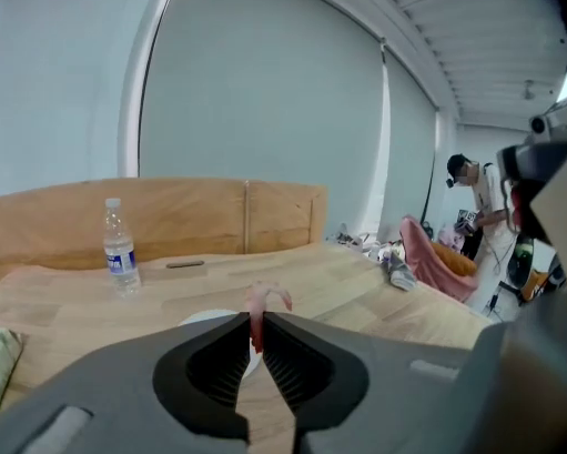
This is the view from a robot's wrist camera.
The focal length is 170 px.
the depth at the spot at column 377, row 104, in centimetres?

About 122.8 cm

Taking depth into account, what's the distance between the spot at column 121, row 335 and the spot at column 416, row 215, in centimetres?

About 304.4 cm

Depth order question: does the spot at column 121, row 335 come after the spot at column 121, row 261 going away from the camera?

No

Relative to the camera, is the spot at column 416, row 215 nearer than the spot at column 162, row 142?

No

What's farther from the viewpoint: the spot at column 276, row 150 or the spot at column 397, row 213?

The spot at column 397, row 213

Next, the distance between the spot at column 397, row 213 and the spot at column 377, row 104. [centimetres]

About 116.9 cm

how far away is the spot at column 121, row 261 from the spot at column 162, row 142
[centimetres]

About 54.7 cm

